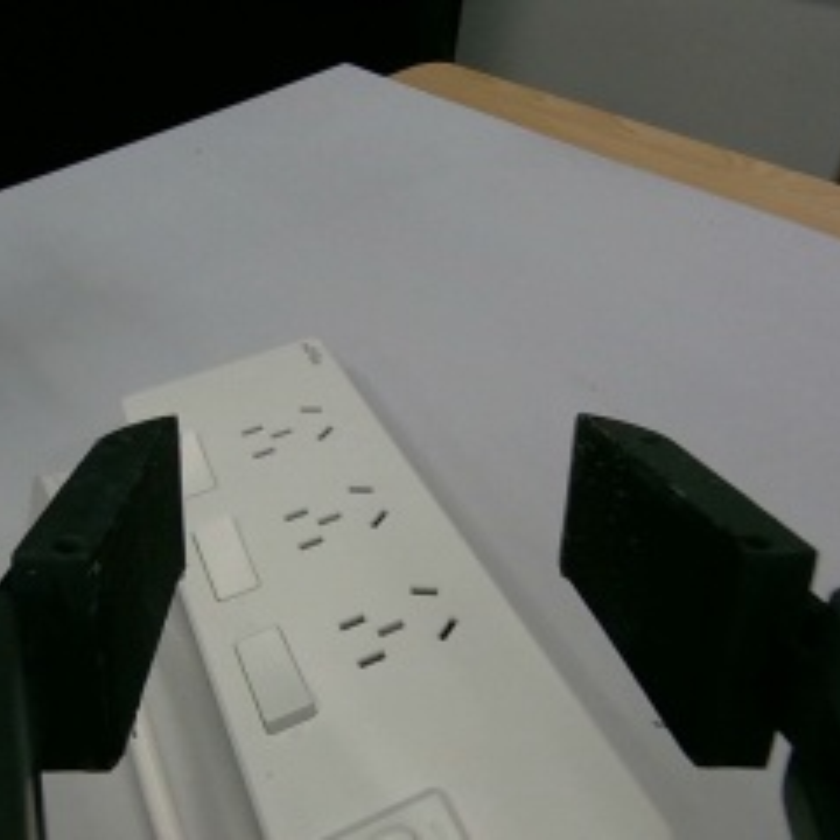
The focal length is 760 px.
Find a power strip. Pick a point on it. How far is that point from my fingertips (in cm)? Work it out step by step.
Where the fingertips would meet: at (370, 464), depth ~ 11.2 cm
Power strip: at (418, 736), depth ~ 18.9 cm
Ahead = object depth - fingertip depth = 18.9 - 11.2 = 7.7 cm
Right of the fingertips ~ 1.8 cm
Down from the fingertips ~ 7.3 cm
Straight-line distance = sqrt(ahead**2 + right**2 + down**2) = sqrt(7.7**2 + 1.8**2 + 7.3**2) = 10.8 cm
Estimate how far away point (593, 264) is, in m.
0.375
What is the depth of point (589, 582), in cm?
9.8
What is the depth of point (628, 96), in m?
1.366
